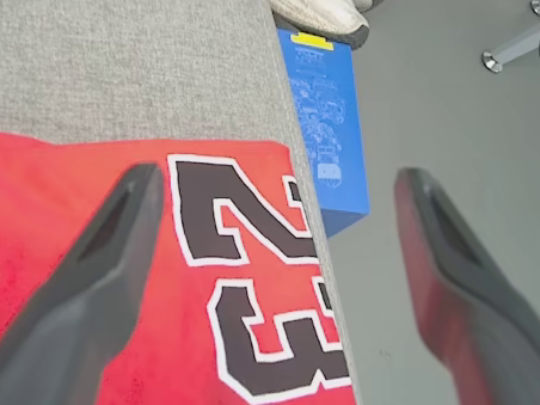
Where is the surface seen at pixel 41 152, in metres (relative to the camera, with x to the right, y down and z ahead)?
(-0.081, -0.018, 0.204)

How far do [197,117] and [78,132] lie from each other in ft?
0.199

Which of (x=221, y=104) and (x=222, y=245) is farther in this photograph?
(x=221, y=104)

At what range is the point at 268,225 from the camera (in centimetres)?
23.4

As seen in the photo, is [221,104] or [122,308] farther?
[221,104]

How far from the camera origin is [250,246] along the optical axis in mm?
225

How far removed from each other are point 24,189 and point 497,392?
16.0 centimetres

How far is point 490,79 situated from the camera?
115.5cm

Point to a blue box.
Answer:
(325, 130)

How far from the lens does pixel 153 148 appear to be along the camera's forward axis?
0.751ft

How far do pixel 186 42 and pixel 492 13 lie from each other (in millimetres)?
1093

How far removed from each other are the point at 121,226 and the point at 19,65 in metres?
0.175

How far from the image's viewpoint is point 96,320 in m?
0.084

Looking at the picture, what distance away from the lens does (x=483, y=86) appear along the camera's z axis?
3.713ft

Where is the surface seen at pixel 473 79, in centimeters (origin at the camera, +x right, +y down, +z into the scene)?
(39.4, -23.8, 112.2)

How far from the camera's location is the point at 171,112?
27.4 cm

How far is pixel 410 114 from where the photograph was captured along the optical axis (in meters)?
1.000
